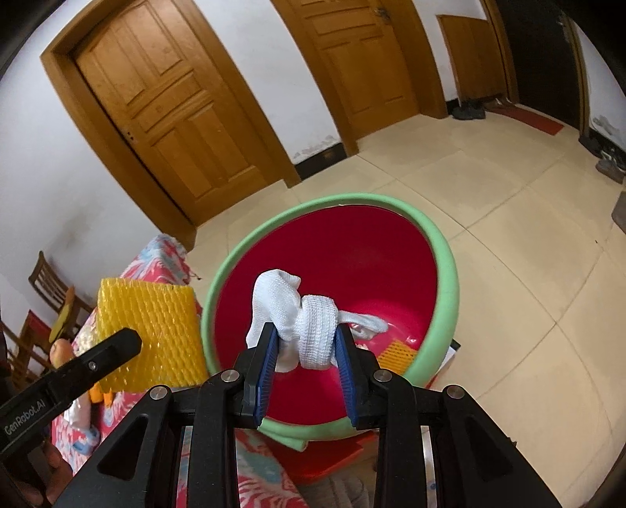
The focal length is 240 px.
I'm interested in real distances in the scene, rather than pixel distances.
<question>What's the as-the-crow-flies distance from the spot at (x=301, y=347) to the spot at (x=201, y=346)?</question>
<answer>8.4 cm</answer>
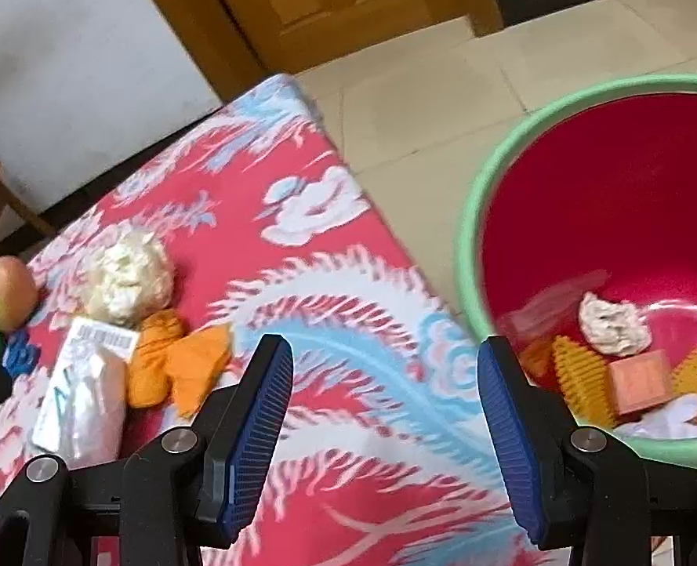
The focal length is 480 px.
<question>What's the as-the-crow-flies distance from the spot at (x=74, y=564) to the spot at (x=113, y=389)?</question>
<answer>18.7 cm</answer>
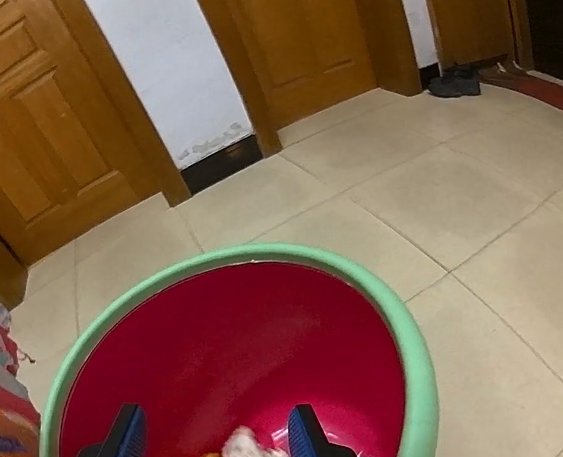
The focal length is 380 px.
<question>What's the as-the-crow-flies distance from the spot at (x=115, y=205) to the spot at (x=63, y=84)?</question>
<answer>62.5 cm</answer>
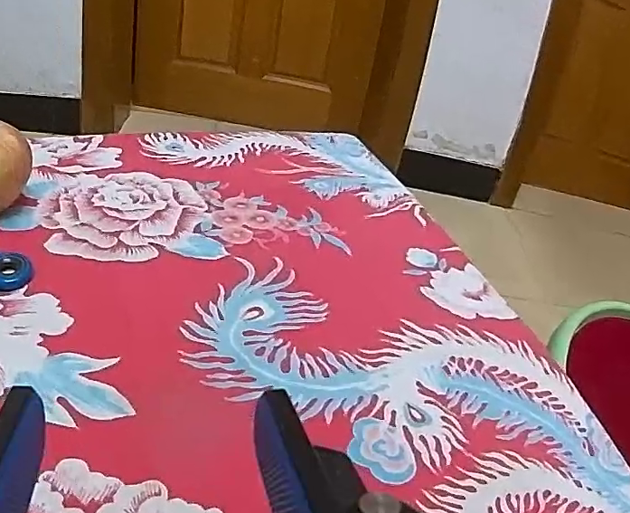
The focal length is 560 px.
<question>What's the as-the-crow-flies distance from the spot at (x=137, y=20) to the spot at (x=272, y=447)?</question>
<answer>181.6 cm</answer>
